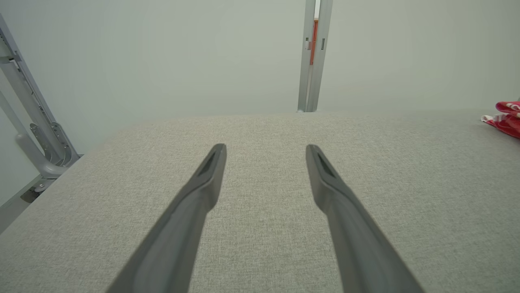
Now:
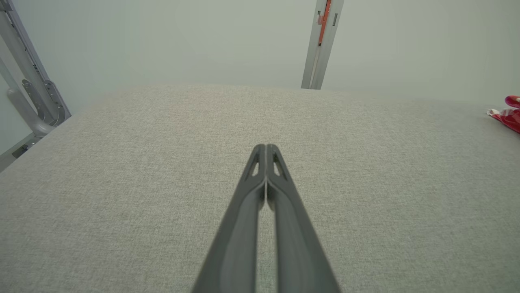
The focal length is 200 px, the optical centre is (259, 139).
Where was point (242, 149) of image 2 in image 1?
[243, 182]
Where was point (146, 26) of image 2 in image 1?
[146, 65]
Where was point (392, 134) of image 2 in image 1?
[387, 152]
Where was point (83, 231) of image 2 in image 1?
[94, 279]
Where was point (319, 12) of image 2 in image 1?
[307, 38]
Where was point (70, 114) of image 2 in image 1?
[76, 154]
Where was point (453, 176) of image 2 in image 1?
[451, 190]
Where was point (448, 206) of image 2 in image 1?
[449, 223]
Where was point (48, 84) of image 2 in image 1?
[54, 126]
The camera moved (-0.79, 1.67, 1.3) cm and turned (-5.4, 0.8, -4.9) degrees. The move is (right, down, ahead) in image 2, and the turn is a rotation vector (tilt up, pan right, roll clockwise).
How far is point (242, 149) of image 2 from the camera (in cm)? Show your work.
In image 1: (243, 182)
Lens distortion: small
Without the rotation = (243, 182) rotated by (5.4, -0.8, 4.9) degrees = (238, 161)
Disparity in y = 161 - 149 = 12 px
Pixels from centre = 161 - 139 = 22 px
Depth = (focal length * move down - pixels from centre * move ahead) / disparity = (200 * 1.67 - 22 * 1.3) / 12 = (334 - 28.6) / 12 = 305.4 / 12 = 25.4 cm
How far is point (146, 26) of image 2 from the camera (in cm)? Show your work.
In image 1: (146, 65)
Lens distortion: small
Without the rotation = (146, 65) rotated by (5.4, -0.8, 4.9) degrees = (145, 32)
Disparity in y = 32 - 26 = 6 px, too small to triangulate
Depth by eye ≈ 63.9 cm
